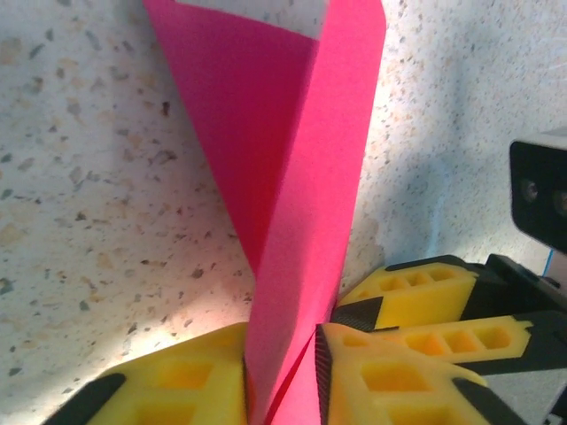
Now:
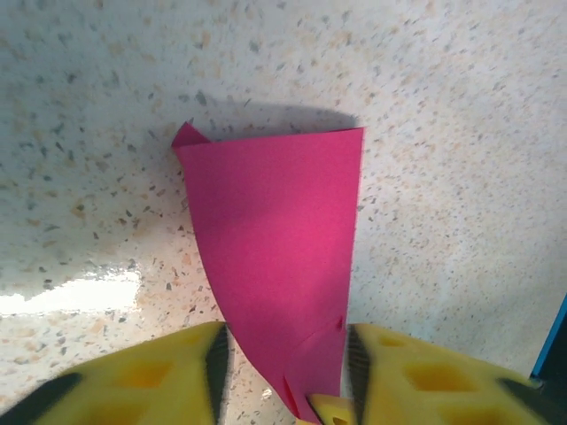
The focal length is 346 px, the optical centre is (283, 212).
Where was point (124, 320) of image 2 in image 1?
[19, 369]
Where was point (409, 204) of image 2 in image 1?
[402, 140]
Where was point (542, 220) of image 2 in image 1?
hidden
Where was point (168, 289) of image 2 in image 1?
[85, 308]
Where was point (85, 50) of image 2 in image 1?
out of view
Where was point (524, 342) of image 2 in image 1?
hidden
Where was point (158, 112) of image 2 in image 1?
out of view
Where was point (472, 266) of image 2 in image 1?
[475, 207]
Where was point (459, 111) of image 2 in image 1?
[447, 13]
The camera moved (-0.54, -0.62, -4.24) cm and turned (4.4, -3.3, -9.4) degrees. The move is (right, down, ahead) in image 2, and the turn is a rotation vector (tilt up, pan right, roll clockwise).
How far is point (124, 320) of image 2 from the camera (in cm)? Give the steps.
Same point in image 1: (19, 369)
Lens distortion: small
Corrected for the turn = (19, 369) rotated by (-4.4, 3.3, 9.4) degrees = (18, 350)
Parallax in x = 18 - 124 = -106 px
Pixels from centre = 18 - 283 = -265 px
Depth = (focal length * move right - pixels from centre * move ahead) / parallax = (346 * (-0.54) - (-265) * (-4.24)) / (-106) = (-186.84 - 1123.6) / (-106) = -1310.44 / (-106) = 12.4 cm
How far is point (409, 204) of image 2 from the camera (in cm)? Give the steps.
Same point in image 1: (402, 140)
Lens distortion: small
Corrected for the turn = (402, 140) rotated by (-4.4, 3.3, 9.4) degrees = (431, 188)
Parallax in x = 431 - 409 = 22 px
Pixels from centre = 431 - 283 = 148 px
Depth = (focal length * move right - pixels from centre * move ahead) / parallax = (346 * (-0.54) - 148 * (-4.24)) / 22 = (-186.84 - (-627.52)) / 22 = 440.68 / 22 = 20.0 cm
